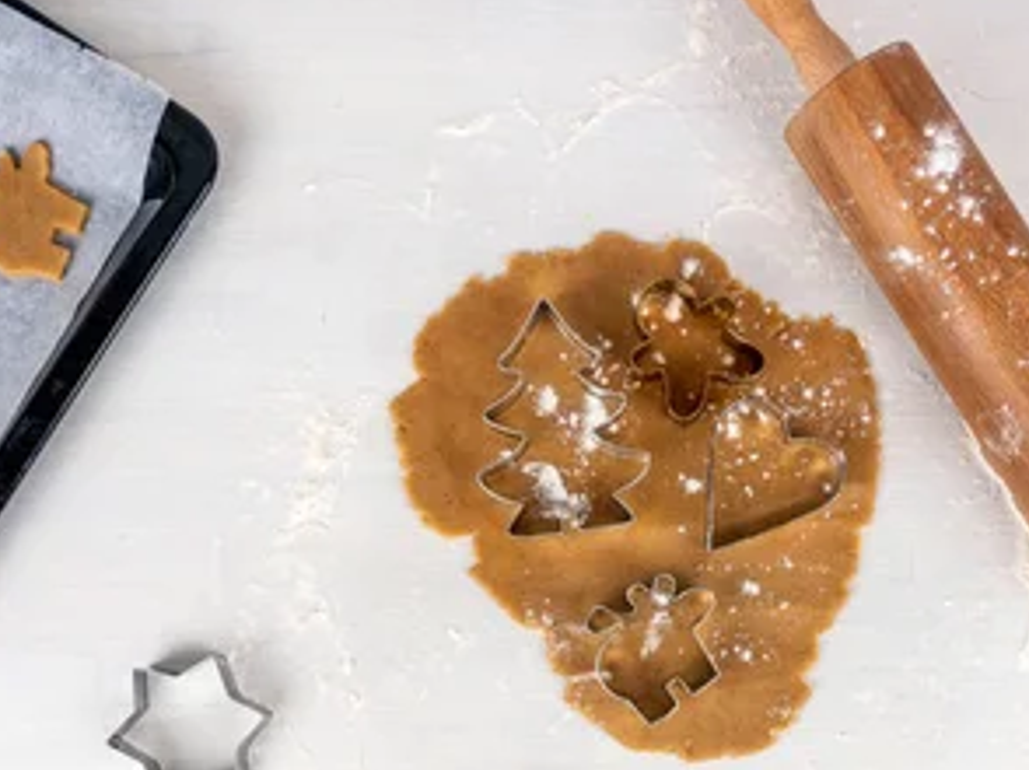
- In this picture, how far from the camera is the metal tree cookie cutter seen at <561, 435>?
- Approximately 71.9 cm.
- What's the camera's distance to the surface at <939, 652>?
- Approximately 72.7 cm.
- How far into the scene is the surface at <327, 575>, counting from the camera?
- Approximately 72.8 cm.
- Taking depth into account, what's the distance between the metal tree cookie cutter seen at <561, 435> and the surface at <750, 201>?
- Approximately 12.4 cm.
